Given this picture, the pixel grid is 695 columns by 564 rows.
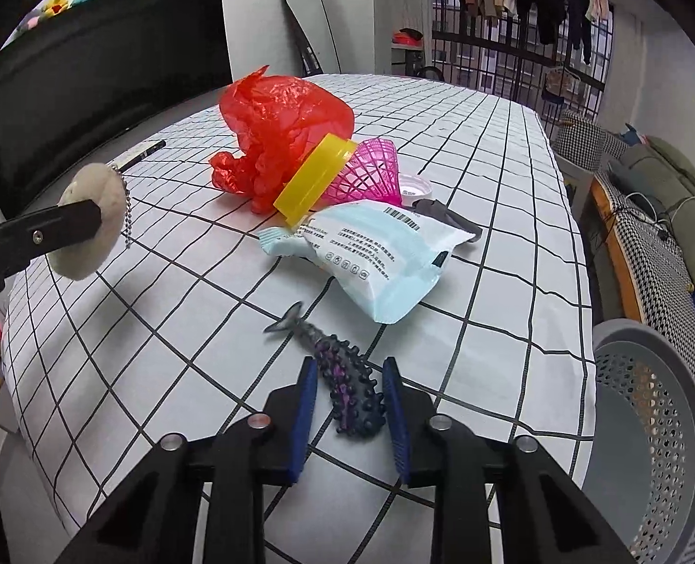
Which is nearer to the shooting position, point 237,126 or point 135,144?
point 237,126

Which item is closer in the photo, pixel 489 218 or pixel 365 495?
pixel 365 495

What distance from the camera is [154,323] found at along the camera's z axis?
0.486 feet

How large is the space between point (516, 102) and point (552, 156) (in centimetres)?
358.3

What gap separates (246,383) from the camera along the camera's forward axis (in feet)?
0.405

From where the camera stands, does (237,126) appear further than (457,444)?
Yes

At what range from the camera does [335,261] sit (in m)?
0.134

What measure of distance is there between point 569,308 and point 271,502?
0.642 ft

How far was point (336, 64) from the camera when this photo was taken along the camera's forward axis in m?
1.907

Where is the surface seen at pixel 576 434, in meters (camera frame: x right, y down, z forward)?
(0.107, 0.068, 0.087)

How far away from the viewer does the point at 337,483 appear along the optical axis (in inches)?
3.65

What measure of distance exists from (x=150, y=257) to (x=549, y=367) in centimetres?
28.1

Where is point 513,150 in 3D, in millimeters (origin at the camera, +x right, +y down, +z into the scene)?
(235, -193, 331)

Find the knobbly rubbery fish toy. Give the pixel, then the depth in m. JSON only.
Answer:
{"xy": [352, 394], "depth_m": 0.112}

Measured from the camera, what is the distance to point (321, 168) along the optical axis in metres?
0.153

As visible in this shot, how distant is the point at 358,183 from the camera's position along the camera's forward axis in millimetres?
180

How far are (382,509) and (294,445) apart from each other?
53 mm

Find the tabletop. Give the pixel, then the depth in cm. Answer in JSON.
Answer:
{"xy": [160, 310], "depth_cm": 15.5}

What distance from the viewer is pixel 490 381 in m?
0.118
